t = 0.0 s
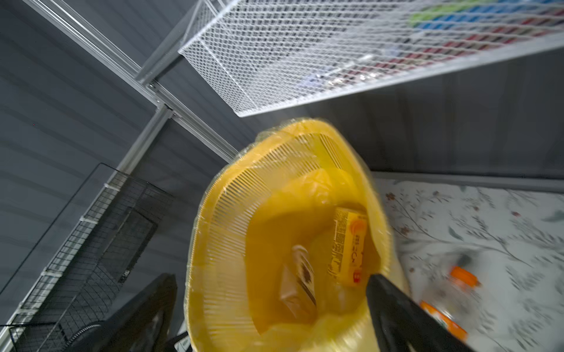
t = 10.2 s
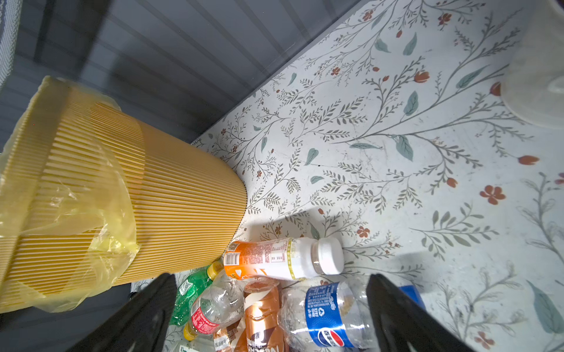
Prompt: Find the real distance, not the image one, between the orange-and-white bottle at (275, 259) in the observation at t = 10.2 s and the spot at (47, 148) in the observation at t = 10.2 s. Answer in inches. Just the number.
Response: 10.3

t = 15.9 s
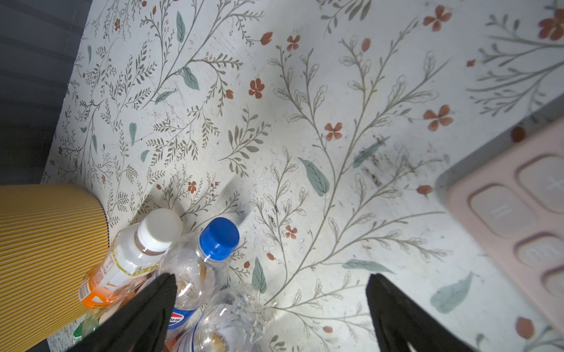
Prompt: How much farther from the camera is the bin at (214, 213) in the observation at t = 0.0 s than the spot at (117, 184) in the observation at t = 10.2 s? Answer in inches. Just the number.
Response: 4.6

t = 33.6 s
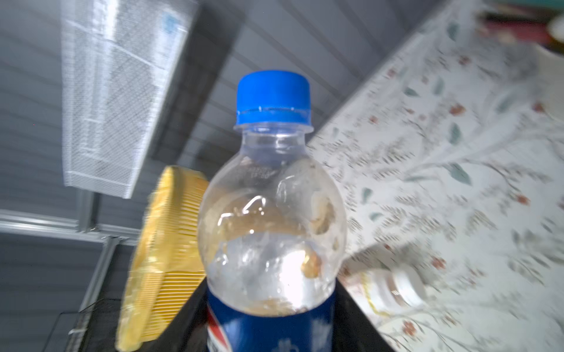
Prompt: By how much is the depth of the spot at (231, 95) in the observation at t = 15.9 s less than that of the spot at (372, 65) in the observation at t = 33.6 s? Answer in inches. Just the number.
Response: 9.7

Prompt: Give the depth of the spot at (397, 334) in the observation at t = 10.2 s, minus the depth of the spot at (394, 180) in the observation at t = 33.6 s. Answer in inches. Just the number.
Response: -9.9

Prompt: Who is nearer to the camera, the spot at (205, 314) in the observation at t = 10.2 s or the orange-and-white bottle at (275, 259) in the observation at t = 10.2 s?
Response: orange-and-white bottle at (275, 259) in the observation at t = 10.2 s

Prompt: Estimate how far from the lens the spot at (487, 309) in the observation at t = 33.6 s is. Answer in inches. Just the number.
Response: 8.4

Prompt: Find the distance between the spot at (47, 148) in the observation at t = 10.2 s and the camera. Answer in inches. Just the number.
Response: 7.2

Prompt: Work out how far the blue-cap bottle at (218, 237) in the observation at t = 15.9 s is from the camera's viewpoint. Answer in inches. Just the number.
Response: 6.3

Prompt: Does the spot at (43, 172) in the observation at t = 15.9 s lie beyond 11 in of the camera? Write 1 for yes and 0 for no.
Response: 1

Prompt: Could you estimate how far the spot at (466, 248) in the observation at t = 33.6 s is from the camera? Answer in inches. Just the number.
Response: 9.4

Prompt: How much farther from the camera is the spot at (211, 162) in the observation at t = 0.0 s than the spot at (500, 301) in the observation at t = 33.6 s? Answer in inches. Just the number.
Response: 21.7

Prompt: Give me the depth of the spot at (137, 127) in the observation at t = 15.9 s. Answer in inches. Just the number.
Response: 10.8

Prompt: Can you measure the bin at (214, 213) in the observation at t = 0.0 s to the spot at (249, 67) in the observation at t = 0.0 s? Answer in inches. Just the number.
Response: 8.8

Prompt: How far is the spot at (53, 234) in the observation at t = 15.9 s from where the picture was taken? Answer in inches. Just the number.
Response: 10.9

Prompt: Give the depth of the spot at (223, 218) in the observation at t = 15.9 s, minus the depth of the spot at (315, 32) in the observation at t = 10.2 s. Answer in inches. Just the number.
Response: -8.9

